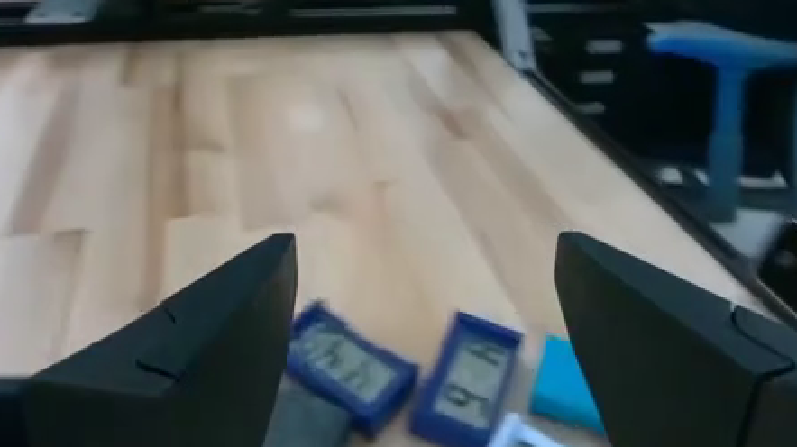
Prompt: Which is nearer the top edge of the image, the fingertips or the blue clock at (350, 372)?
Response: the fingertips

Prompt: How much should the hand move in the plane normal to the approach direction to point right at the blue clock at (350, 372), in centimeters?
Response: 2.3 cm to the left, 12.2 cm down

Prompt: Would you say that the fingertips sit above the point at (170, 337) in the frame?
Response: yes

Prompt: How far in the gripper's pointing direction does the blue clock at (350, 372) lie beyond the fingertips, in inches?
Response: approximately 4.3 in

